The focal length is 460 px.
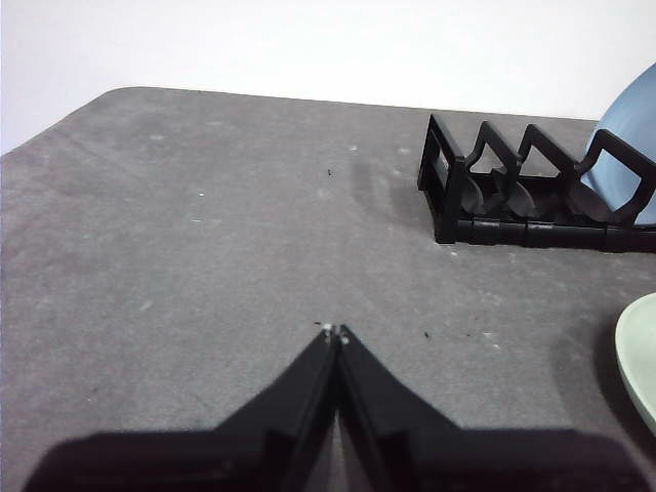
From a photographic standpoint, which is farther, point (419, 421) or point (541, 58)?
point (541, 58)

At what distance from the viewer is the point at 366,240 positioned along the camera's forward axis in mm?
398

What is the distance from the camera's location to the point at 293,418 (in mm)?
82

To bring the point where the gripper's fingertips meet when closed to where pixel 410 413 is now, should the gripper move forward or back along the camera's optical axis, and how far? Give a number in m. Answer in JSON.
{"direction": "back", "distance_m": 0.050}

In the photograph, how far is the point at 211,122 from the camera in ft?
2.019

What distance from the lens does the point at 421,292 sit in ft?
1.128

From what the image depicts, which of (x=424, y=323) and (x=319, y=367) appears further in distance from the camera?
(x=424, y=323)

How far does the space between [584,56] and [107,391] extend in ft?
2.537

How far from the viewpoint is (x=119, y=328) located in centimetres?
29.1

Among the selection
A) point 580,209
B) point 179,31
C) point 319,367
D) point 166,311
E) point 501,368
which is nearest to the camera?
point 319,367

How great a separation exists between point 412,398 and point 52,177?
18.63 inches

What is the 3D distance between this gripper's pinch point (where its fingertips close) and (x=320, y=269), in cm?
22.7

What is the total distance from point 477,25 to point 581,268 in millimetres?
459

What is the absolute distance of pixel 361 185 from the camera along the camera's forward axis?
48.9 centimetres

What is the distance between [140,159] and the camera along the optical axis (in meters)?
0.500

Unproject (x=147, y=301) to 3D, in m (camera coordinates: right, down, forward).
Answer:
(-0.126, 0.037, 0.313)

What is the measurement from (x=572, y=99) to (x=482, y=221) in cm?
48.0

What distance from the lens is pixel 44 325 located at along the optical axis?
28.9 cm

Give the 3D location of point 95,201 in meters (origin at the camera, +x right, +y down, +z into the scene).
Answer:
(-0.215, -0.041, 0.419)

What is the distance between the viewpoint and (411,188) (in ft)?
1.618

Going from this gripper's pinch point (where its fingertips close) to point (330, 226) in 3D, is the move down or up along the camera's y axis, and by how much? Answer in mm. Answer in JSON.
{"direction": "up", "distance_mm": 45}

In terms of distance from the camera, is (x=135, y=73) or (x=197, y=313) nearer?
(x=197, y=313)

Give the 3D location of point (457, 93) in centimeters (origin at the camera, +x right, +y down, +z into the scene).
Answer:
(19.4, -24.4, 74.5)

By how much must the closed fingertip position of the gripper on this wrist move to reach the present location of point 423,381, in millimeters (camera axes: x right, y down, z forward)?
(52, 53, 141)

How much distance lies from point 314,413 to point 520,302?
0.949 feet

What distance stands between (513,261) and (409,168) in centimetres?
19.1

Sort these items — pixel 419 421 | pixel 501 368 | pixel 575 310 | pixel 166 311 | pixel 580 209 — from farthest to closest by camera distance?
pixel 580 209 → pixel 575 310 → pixel 166 311 → pixel 501 368 → pixel 419 421
